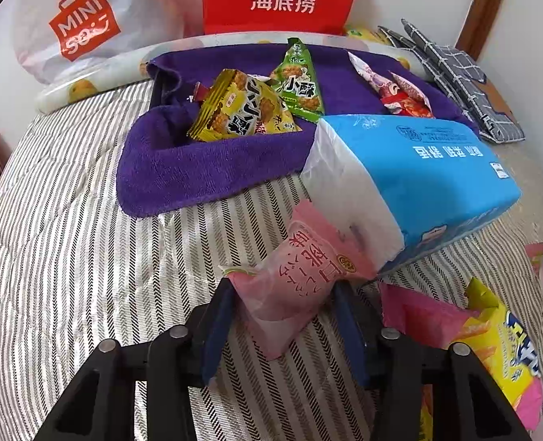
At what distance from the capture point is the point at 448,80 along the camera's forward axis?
0.300m

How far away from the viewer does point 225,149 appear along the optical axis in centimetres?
13.6

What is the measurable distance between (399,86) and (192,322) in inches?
12.31

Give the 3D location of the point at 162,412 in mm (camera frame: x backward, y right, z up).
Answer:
(-43, -28, -47)

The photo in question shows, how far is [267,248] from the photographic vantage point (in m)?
0.145

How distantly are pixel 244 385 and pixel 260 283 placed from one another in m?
0.051

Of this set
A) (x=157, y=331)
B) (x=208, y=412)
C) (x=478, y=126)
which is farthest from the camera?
(x=478, y=126)

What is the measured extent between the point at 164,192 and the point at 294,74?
153mm

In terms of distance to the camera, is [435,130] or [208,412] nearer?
[208,412]

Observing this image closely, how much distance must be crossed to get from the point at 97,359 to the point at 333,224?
130mm

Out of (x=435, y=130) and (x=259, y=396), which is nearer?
(x=259, y=396)

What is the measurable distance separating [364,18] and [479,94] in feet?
0.966

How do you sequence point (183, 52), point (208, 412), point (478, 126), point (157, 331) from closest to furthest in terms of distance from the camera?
point (208, 412)
point (157, 331)
point (183, 52)
point (478, 126)

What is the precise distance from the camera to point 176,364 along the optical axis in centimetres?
6.2

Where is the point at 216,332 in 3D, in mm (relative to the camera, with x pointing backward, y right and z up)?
(-83, -21, -41)

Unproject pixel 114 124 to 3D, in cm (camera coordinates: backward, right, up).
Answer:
(-20.6, -16.4, 9.8)

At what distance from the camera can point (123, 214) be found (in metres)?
0.149

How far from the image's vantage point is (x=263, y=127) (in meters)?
0.163

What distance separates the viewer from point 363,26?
0.390m

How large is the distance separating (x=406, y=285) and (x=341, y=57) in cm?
31.4

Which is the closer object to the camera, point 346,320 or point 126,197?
point 346,320

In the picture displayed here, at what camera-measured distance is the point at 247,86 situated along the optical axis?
5.43 inches

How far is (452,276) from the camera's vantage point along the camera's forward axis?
0.138 metres
